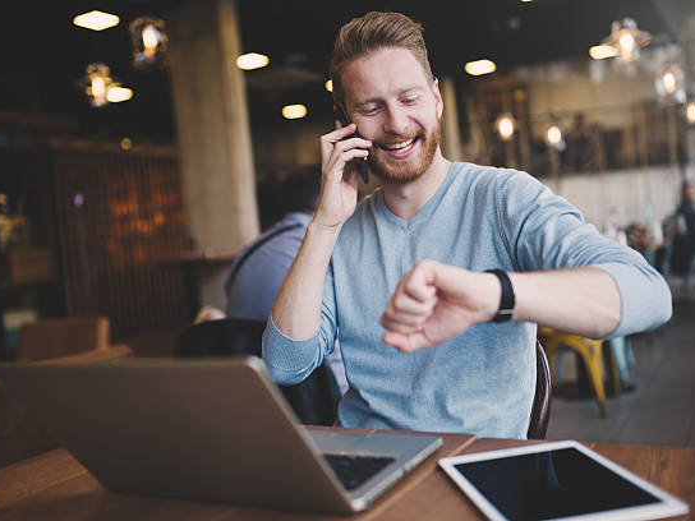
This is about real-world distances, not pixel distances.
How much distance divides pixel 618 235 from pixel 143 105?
317 inches

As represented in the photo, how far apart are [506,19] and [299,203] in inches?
278

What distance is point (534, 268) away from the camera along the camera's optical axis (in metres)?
1.24

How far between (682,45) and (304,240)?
11.7m

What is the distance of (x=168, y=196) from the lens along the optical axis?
11.4m

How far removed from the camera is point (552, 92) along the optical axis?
1307 cm

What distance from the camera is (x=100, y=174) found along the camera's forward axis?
1020cm

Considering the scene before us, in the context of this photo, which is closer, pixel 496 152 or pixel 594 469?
pixel 594 469

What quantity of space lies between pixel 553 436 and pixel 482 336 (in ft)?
8.55

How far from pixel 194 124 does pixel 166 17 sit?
3.88 ft

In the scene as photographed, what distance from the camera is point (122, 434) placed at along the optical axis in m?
0.78

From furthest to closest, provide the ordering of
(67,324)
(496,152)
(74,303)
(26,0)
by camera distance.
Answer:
(496,152), (74,303), (26,0), (67,324)

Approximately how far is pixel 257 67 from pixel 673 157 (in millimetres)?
7692

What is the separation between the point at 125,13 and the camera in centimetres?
656

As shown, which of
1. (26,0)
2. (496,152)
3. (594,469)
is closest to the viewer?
(594,469)

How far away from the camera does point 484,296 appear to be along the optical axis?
0.85 metres

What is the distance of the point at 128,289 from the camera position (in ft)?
33.6

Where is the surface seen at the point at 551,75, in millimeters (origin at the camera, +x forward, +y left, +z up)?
(13042, -3954, 3581)

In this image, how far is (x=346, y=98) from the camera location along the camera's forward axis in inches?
57.7

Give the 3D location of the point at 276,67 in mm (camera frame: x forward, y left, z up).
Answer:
(9279, 973, 2657)

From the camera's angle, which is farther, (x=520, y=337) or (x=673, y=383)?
(x=673, y=383)

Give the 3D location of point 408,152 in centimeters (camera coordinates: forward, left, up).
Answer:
(142, -13, 23)

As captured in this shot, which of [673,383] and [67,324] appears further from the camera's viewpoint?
[673,383]
